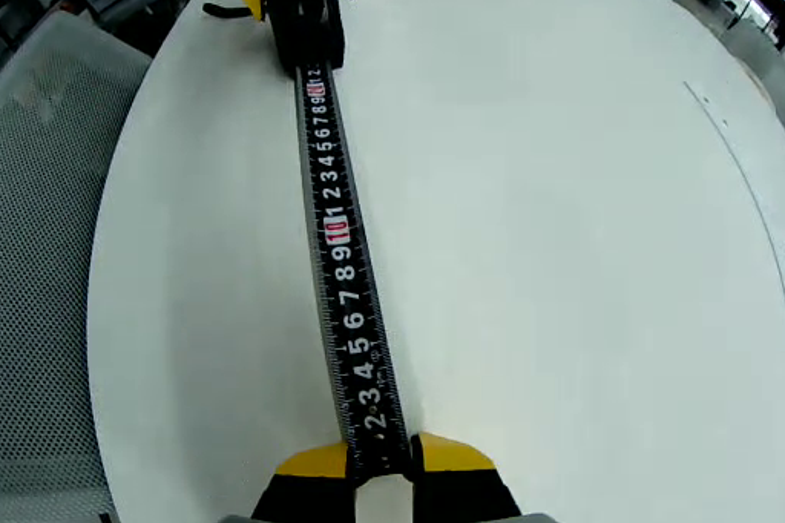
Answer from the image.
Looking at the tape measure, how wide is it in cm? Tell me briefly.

The span of the tape measure from edge to edge is 2.2 centimeters.

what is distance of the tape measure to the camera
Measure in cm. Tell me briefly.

From the lens, the tape measure is about 12.3 centimeters away.

